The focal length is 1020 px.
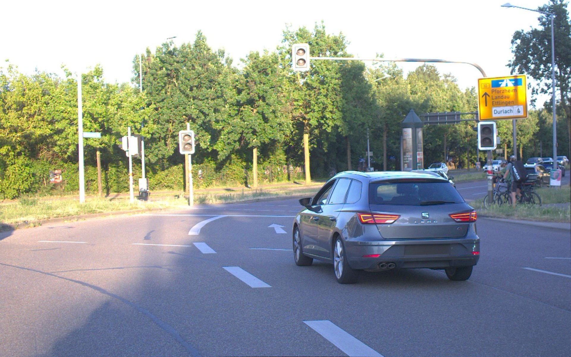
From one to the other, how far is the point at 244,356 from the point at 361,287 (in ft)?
15.3

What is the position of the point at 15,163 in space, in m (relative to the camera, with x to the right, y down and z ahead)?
(-16.16, -0.68, 61.40)

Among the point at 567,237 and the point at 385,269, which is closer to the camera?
the point at 385,269

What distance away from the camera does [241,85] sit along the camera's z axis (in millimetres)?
69300

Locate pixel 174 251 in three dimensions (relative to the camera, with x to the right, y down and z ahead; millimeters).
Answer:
(-1999, 1392, 18657)

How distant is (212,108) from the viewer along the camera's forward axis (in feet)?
227

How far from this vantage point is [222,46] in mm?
69333

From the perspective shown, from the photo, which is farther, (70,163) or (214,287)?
(70,163)

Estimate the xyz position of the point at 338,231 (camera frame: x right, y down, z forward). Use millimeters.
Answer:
(722, 728, 13316)

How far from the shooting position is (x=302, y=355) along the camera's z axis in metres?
8.01

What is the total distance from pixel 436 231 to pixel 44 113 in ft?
182

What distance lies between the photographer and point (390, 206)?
11.9m

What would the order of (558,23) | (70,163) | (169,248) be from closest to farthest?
(169,248) → (558,23) → (70,163)

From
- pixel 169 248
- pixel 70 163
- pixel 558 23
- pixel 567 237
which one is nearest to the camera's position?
pixel 169 248

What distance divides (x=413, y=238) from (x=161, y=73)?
187 feet

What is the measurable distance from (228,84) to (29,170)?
15.2m

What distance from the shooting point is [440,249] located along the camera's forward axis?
11.7 m

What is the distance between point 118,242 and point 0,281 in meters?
7.99

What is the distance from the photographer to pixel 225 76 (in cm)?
6887

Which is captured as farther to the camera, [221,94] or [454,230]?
[221,94]

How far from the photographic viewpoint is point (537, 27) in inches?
2254

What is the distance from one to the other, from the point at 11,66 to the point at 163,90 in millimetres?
11152

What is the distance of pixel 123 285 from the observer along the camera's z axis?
507 inches
